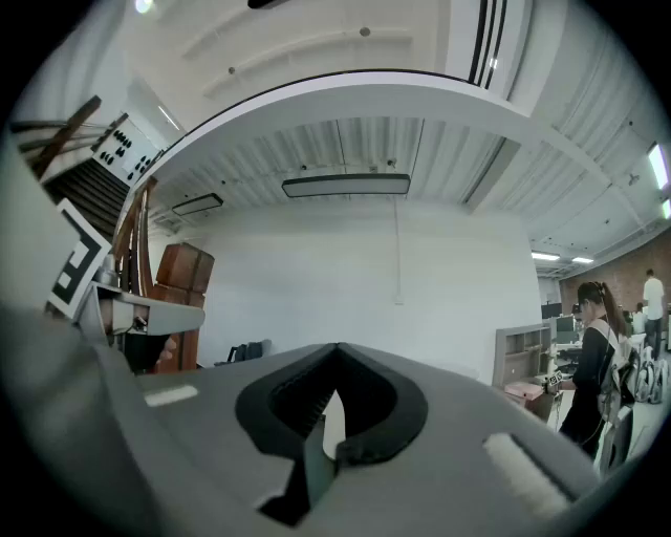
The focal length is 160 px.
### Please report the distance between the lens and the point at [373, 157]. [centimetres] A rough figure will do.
136 centimetres.

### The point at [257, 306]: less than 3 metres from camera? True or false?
True.

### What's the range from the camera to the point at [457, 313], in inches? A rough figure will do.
53 inches.

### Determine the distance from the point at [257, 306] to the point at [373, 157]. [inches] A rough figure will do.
80 inches.

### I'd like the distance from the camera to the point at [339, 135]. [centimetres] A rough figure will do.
117 centimetres.

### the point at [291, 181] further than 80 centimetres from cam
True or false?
True.

